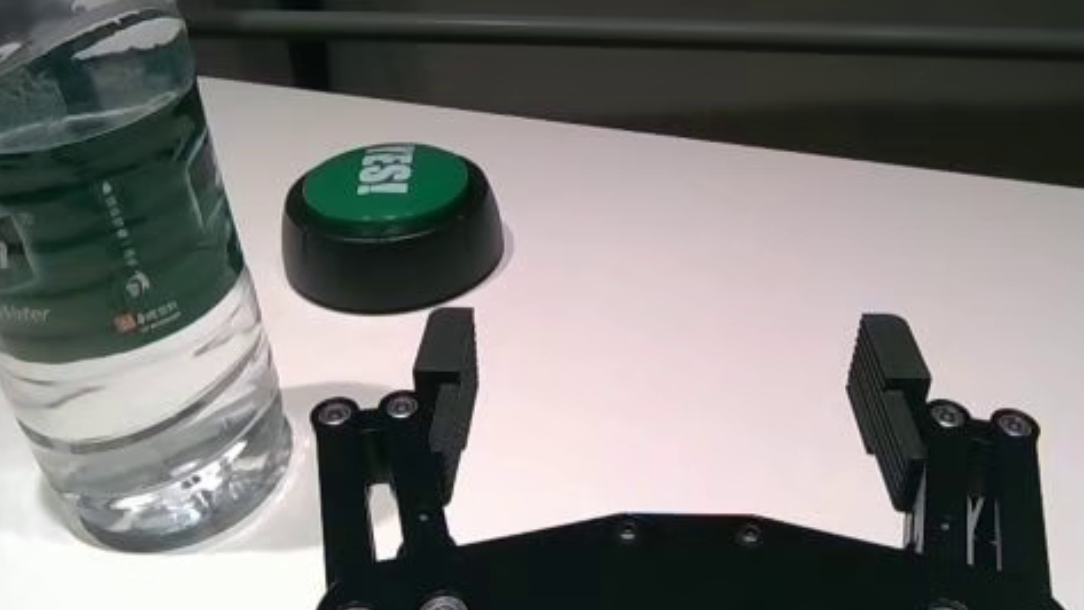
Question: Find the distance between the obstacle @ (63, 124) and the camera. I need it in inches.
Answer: 6.7 in

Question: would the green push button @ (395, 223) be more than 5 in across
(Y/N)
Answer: N

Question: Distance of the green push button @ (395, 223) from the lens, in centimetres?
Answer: 32.3 cm

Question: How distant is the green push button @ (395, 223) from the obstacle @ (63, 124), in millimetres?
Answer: 155 mm

